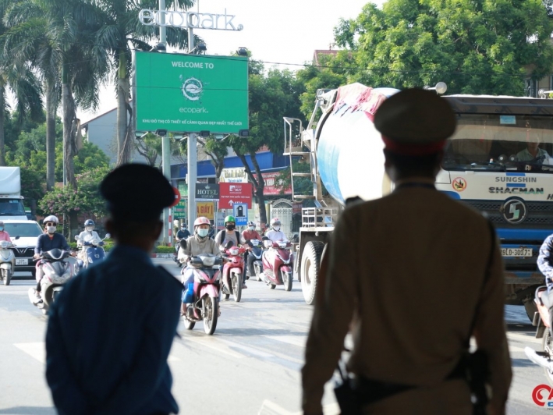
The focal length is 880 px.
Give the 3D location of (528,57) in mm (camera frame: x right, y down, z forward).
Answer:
(9195, -5480, 32177)

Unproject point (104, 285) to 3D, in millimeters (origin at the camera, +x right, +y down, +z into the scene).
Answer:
(-527, 237, 2694)

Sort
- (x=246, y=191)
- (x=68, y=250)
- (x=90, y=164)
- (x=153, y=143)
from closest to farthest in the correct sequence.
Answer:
(x=68, y=250)
(x=246, y=191)
(x=153, y=143)
(x=90, y=164)

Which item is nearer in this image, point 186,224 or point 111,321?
point 111,321

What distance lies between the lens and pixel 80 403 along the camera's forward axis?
8.63 feet

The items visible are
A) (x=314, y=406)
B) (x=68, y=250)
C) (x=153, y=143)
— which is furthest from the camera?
(x=153, y=143)

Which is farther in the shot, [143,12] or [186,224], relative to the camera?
[186,224]

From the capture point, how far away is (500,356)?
262 cm

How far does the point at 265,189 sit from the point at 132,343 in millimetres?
49814

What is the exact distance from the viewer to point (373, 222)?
255 cm

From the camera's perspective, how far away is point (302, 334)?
39.9 ft

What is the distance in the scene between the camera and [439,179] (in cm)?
1185

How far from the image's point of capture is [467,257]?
2.58 metres

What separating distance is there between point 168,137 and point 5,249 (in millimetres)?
13452

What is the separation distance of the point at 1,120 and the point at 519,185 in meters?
43.2

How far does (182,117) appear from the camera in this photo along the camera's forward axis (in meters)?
33.7

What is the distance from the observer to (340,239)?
2557 millimetres

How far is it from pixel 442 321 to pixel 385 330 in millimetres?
168

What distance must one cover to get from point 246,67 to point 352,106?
19608 millimetres

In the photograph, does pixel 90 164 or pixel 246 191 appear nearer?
pixel 246 191

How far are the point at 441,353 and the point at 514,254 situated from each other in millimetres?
9899

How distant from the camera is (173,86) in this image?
1317 inches

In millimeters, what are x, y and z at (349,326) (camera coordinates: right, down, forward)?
(213, 346, 2565)
